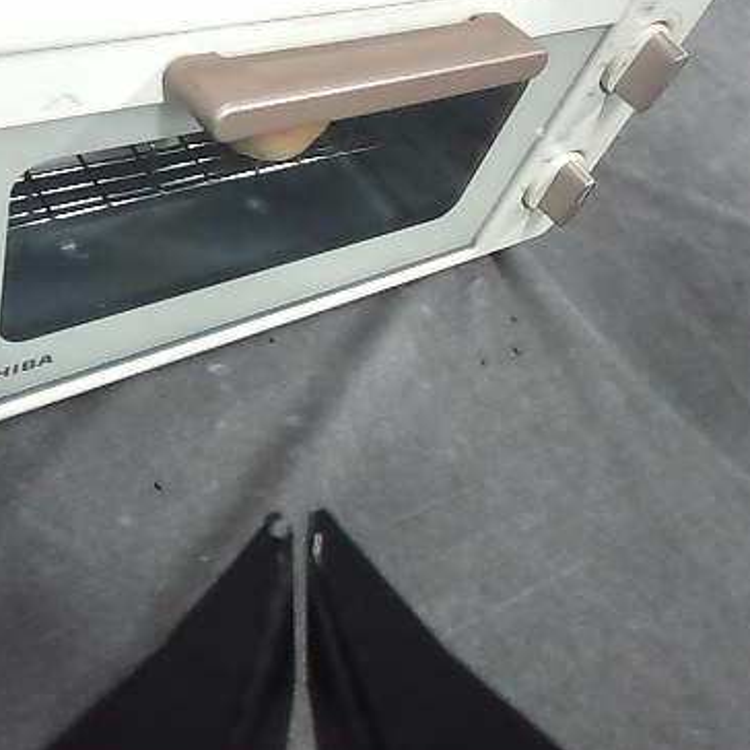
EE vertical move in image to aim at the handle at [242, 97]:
up
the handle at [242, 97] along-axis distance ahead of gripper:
144 millimeters
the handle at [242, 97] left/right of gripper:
left
